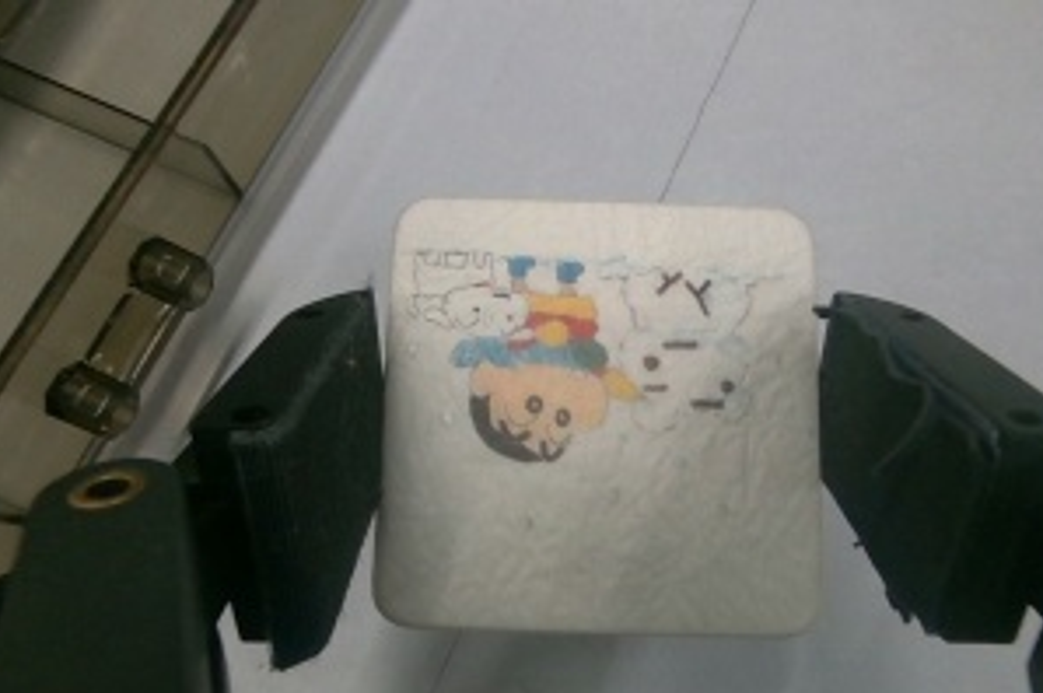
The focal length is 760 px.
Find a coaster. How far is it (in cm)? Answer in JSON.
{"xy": [603, 502], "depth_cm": 10.3}
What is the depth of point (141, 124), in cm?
13.8
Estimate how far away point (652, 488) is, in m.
0.10
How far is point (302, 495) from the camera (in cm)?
8.0
